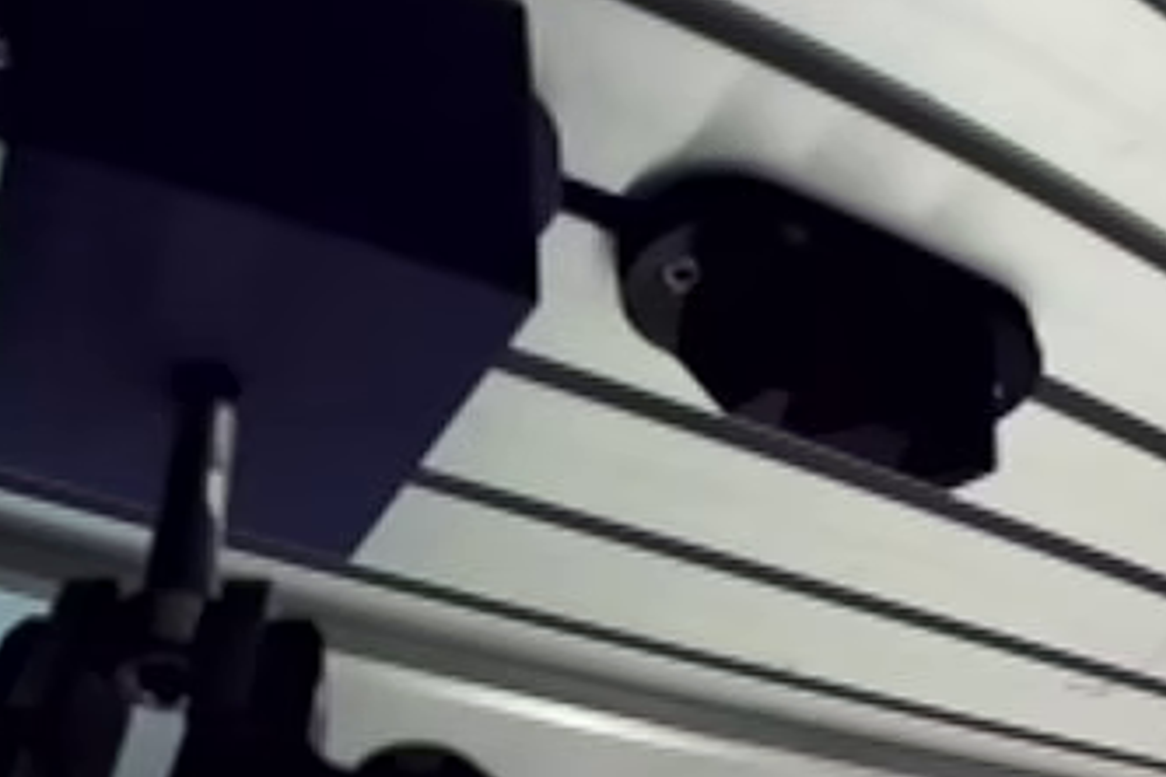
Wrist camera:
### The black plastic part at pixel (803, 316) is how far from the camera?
256 mm

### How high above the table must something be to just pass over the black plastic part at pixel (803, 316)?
39 mm

